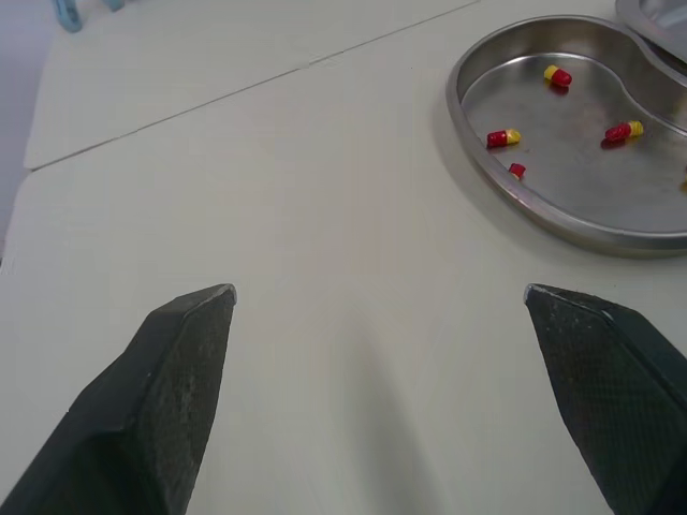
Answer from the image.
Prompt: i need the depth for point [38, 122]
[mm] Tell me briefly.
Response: Maybe 359 millimetres.

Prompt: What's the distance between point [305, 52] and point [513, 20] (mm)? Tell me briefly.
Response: Estimated: 159 millimetres.

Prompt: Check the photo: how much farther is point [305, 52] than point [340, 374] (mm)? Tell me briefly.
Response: Around 156 millimetres deeper.

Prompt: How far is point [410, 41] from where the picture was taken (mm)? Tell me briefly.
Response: 317 millimetres, roughly.

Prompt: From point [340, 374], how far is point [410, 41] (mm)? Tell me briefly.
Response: Close to 258 millimetres.

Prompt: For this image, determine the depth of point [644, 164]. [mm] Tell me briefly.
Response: It's roughly 217 millimetres from the lens.

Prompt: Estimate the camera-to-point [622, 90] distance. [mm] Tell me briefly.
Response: I'd say 240 millimetres.

